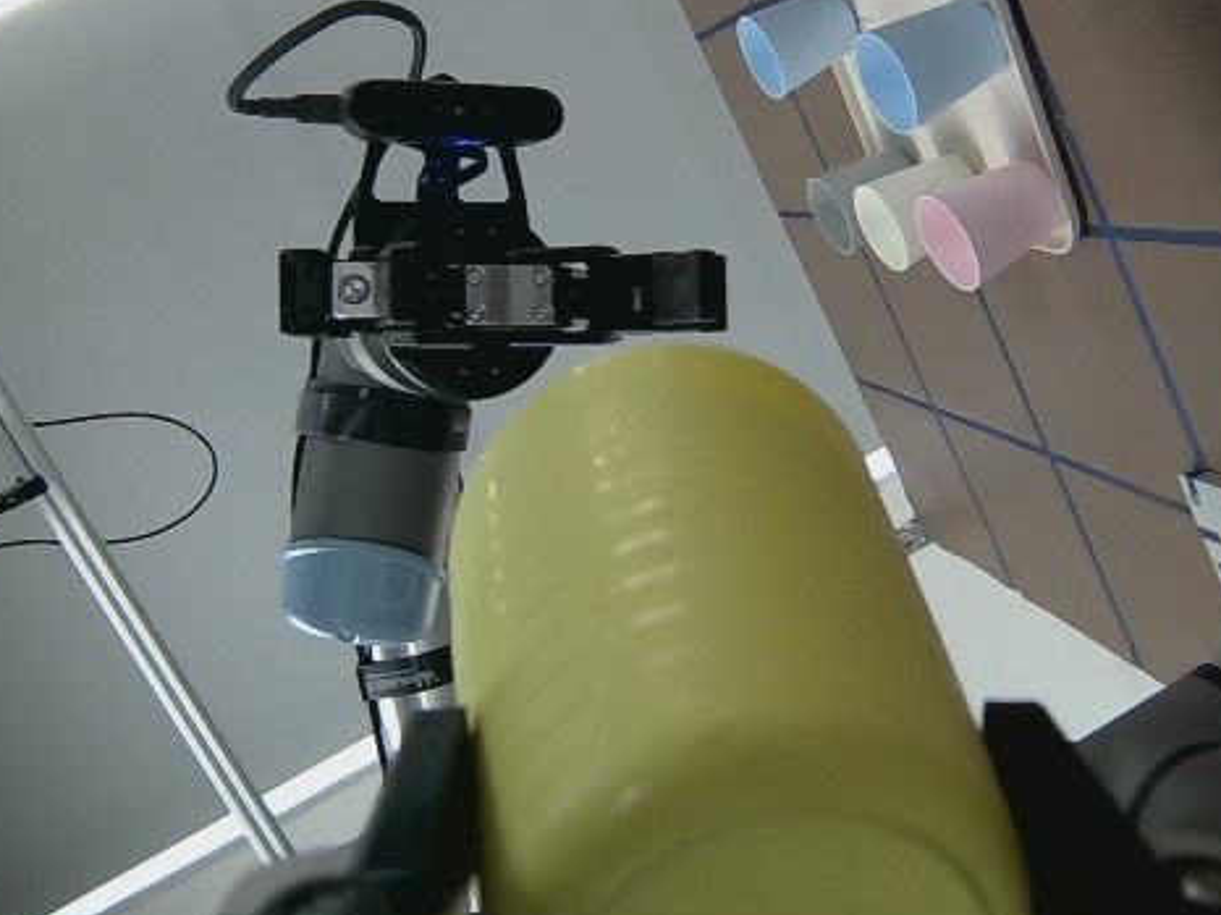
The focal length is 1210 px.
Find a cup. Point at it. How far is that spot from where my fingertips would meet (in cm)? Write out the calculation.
Where the fingertips would meet: pixel (728, 773), depth ~ 16.0 cm
Cup: pixel (926, 61), depth ~ 81.3 cm
Forward = object depth - fingertip depth = 81.3 - 16.0 = 65.3 cm
Right of the fingertips ~ 17.7 cm
Down from the fingertips ~ -23.2 cm
Distance = sqrt(forward**2 + right**2 + down**2) = sqrt(65.3**2 + 17.7**2 + (-23.2)**2) = 71.5 cm
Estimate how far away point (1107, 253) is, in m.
0.855
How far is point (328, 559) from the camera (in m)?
0.557
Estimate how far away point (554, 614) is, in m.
0.137
